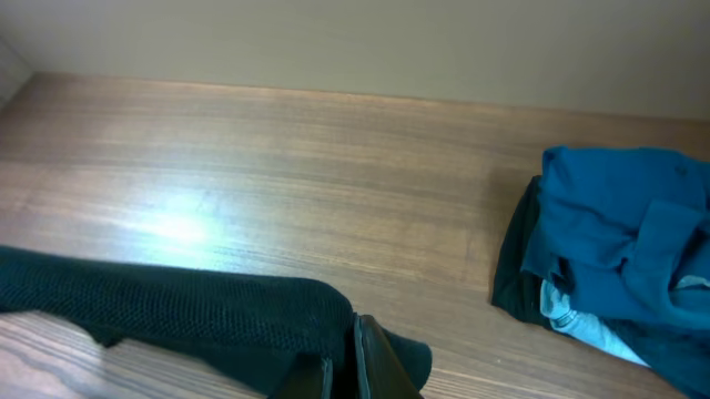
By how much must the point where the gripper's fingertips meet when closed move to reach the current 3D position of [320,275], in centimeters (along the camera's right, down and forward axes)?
(-5.0, 8.8, 48.0)

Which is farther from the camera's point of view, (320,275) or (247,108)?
(247,108)

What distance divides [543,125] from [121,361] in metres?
0.82

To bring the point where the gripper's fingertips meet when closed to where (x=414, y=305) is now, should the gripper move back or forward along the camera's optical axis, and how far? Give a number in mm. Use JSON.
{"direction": "forward", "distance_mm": 441}

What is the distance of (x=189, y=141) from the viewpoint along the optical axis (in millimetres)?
748

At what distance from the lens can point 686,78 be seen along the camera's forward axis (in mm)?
586

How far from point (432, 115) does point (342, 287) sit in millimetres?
385

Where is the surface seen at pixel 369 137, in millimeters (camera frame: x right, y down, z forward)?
(36, -118, 704)

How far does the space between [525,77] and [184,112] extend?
700 millimetres

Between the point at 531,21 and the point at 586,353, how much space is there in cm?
49.2

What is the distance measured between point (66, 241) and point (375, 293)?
574 mm

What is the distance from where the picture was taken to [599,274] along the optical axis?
0.42 m

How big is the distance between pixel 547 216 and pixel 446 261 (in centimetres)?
16.0

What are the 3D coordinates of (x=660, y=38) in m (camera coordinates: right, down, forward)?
(0.467, -0.242, 0.539)

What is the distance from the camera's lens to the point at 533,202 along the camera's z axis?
1.865 feet

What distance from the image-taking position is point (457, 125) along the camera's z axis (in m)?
0.70

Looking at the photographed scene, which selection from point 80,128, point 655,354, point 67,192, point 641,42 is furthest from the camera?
point 80,128

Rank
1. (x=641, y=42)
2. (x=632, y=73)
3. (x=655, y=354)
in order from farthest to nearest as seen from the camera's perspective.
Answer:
(x=632, y=73), (x=641, y=42), (x=655, y=354)

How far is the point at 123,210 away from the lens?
2.216 feet

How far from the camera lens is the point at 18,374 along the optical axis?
54.2cm

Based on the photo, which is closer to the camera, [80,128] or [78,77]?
[80,128]

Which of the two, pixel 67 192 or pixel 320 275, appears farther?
pixel 67 192

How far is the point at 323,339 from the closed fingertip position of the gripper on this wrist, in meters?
0.02

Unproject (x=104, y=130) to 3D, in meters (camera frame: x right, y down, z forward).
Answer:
(-0.547, -0.151, 0.791)

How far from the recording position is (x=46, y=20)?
0.77 meters

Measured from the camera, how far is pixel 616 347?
0.46 m

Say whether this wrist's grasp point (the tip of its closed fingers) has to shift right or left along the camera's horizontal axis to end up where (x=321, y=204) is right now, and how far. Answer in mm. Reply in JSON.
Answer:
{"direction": "left", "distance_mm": 54}
